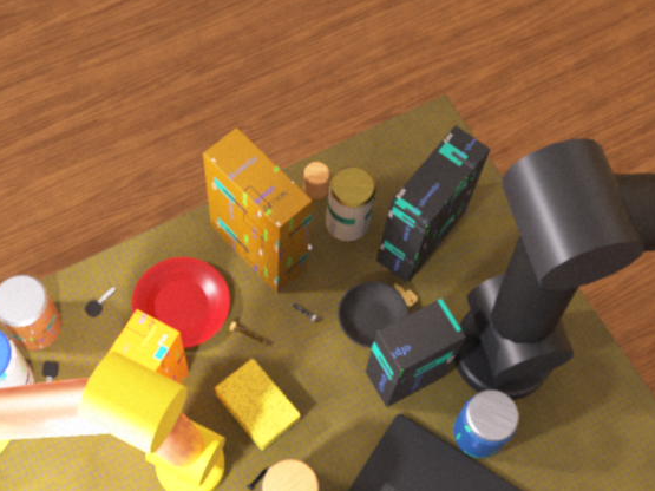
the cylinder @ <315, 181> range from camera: 154 cm
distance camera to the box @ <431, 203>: 136 cm
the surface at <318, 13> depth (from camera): 288 cm
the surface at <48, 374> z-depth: 144 cm
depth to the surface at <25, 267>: 252 cm
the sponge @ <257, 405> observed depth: 141 cm
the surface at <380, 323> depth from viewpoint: 150 cm
